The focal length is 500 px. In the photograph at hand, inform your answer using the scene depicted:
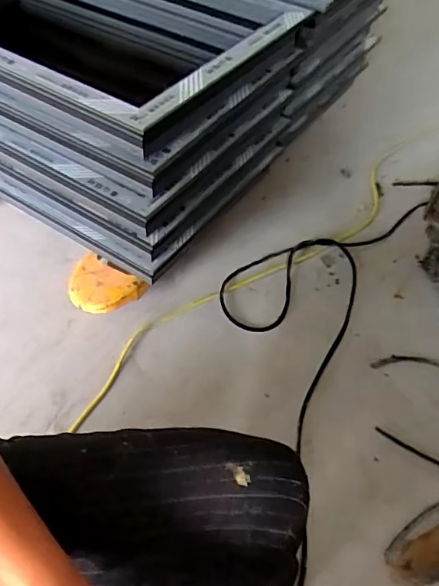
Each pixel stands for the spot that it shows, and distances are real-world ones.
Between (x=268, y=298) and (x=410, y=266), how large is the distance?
1.222ft

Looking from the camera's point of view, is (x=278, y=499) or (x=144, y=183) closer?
(x=278, y=499)

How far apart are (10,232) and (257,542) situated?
99.6 cm

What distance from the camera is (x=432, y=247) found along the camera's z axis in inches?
51.77

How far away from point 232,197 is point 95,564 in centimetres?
92.1

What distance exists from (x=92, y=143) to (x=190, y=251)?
335mm

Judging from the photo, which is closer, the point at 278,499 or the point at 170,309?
the point at 278,499

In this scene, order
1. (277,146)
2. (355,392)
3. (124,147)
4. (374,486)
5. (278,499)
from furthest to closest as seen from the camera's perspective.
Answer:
1. (277,146)
2. (355,392)
3. (374,486)
4. (124,147)
5. (278,499)

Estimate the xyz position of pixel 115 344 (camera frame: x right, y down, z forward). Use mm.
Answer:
(-220, 111, 1041)

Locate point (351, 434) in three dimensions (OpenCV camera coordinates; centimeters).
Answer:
(25.3, 27.6, 98.2)

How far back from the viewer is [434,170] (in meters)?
1.434

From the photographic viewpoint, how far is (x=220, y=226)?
1186 mm

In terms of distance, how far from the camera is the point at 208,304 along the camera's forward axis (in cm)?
113.7

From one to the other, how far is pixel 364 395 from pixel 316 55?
76.5 cm

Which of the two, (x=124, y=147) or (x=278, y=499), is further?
(x=124, y=147)

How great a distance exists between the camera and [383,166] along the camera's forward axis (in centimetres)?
146.3

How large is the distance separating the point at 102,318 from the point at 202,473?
2.329ft

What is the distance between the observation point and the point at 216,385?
103.1 centimetres

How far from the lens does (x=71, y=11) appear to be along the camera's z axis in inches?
49.59

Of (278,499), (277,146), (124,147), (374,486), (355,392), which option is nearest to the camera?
(278,499)

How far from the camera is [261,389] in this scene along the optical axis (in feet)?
3.378

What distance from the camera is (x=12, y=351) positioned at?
1.034 m

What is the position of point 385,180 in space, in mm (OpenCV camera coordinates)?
(453, -303, 1459)
